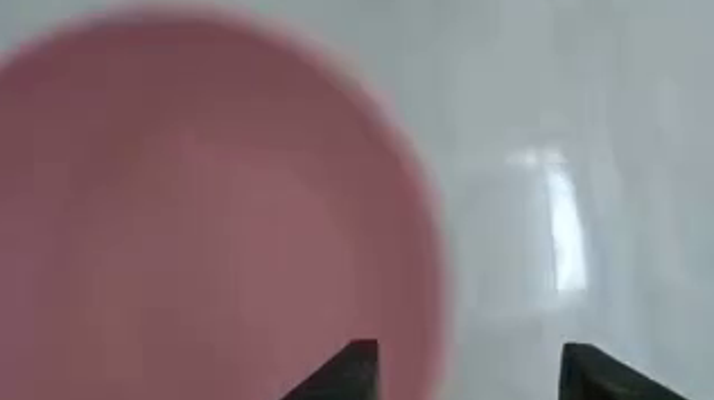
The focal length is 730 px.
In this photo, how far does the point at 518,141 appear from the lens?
0.298 m

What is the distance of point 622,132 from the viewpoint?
297mm

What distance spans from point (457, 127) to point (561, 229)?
59 millimetres

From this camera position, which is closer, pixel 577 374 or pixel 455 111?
pixel 577 374

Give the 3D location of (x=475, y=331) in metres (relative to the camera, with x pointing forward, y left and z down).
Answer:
(0.283, -0.047, 0.052)

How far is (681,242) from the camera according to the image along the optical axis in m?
0.287

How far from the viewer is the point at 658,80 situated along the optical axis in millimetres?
301

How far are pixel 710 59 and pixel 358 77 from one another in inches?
5.85

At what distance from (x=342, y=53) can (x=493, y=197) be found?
0.286 feet

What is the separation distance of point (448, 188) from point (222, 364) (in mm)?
112

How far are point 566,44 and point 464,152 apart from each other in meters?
0.064

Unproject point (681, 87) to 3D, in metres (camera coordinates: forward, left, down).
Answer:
(0.300, -0.136, -0.047)

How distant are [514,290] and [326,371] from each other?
204mm

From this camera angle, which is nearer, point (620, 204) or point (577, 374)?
point (577, 374)

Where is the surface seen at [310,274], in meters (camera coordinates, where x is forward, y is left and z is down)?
(0.274, 0.017, 0.028)

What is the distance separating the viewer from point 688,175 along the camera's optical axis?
29.2 centimetres

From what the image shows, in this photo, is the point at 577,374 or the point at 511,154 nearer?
the point at 577,374

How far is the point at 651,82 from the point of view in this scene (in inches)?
11.85

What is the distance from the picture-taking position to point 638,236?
288 mm

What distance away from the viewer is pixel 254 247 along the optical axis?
0.278m

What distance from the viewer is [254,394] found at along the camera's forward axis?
0.268m
